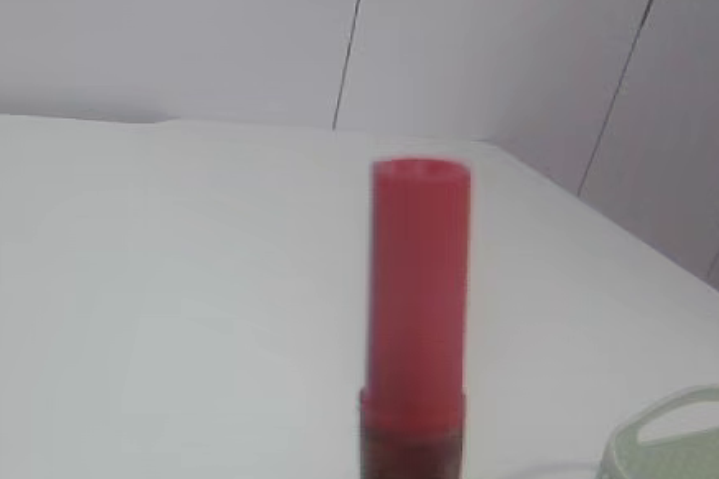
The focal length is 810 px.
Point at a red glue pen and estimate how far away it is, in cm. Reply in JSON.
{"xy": [418, 264], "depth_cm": 9.3}
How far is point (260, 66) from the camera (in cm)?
83.2
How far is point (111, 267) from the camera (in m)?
0.533
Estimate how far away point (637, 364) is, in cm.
59.4
